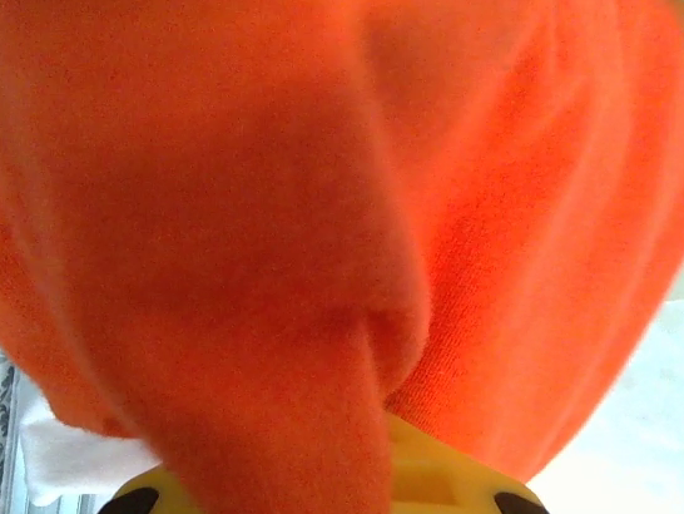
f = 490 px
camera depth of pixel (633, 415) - 207 mm.
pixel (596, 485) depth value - 213 mm.
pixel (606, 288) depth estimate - 159 mm.
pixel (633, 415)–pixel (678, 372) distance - 25 mm.
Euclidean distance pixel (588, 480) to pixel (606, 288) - 102 mm.
